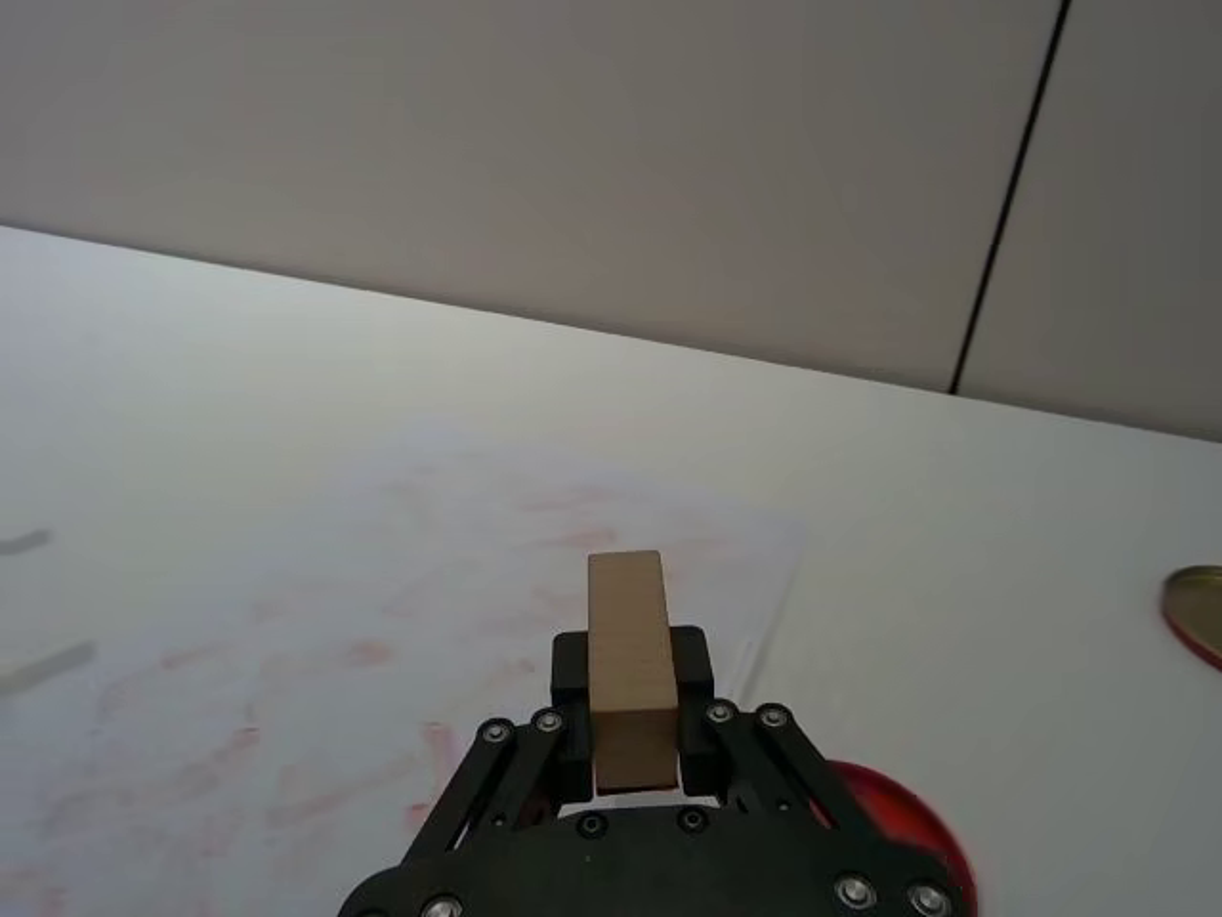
Seen from the camera, of the paper and the stamp the further one is the paper.
A grasp on the stamp requires a jaw opening of about two centimetres.
The direct distance between the paper near x=344, y=631 and the stamp near x=631, y=648 works out to sixteen centimetres.
